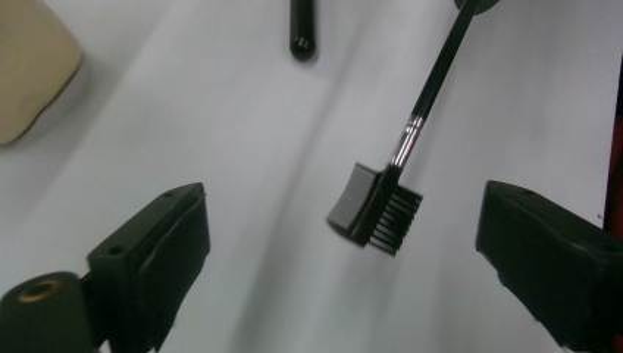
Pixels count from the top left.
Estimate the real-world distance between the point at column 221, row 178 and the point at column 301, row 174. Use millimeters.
44 mm
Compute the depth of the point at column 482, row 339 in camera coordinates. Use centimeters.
15.2 cm
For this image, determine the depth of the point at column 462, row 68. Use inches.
8.1 in
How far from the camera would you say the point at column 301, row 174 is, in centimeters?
17.6 cm
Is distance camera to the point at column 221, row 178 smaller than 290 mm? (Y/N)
Y
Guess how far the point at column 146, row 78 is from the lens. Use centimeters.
19.0 cm
